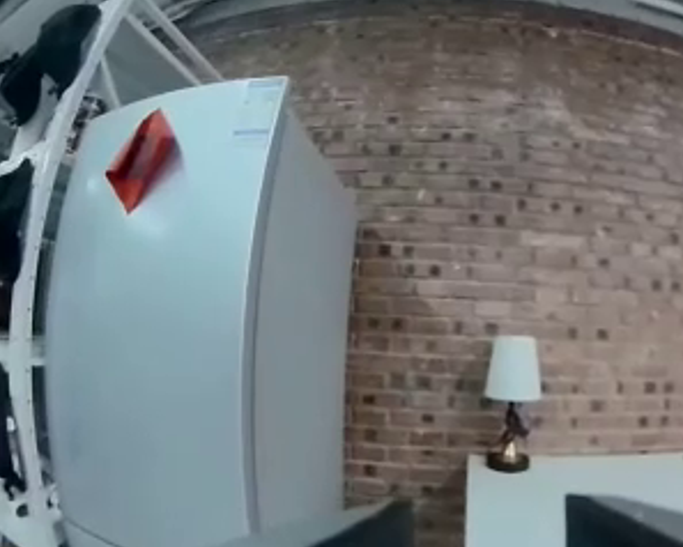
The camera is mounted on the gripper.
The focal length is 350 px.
Of the spot at pixel <601, 65> and the spot at pixel <295, 492>, the shallower in depth is the spot at pixel <295, 492>.
Measured from the camera, the spot at pixel <566, 21> is 106.2 cm away.
The camera depth at the spot at pixel <654, 201> is 83.7 cm.
The vector from the spot at pixel <396, 343> to the spot at pixel <654, 201> has a length of 98.7 cm.
